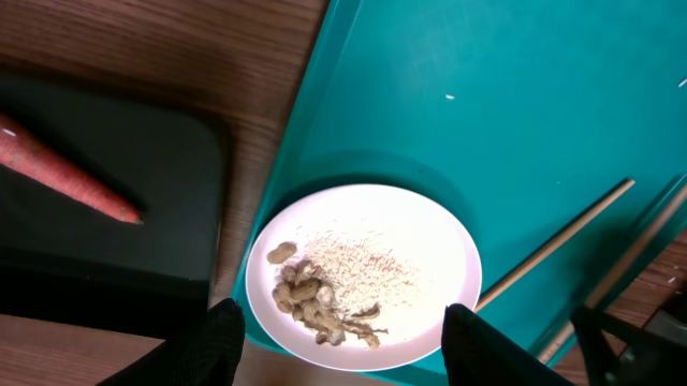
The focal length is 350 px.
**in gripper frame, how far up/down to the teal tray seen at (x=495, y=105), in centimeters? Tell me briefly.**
It's 2 cm up in the gripper's frame.

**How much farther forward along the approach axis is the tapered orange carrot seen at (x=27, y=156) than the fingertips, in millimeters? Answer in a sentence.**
Along the tool axis, the tapered orange carrot seen at (x=27, y=156) sits beyond the tool tip by 145 mm.

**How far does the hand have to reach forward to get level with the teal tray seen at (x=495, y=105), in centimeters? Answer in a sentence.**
The along-axis distance from the fingertips to the teal tray seen at (x=495, y=105) works out to 17 cm.

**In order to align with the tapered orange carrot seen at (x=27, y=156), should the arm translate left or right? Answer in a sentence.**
With the gripper as reference, the tapered orange carrot seen at (x=27, y=156) sits to the left.

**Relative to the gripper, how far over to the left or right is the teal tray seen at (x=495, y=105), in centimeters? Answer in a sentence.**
The left/right gap between the gripper fingers and the teal tray seen at (x=495, y=105) measures 10 cm right.

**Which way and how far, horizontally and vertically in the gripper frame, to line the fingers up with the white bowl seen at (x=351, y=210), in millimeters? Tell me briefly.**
The gripper should go 6 mm right and 55 mm down.

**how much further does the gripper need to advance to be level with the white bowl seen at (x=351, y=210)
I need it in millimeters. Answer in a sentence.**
Projected onto the approach axis, the distance from the fingertips to the white bowl seen at (x=351, y=210) comes to 160 mm.

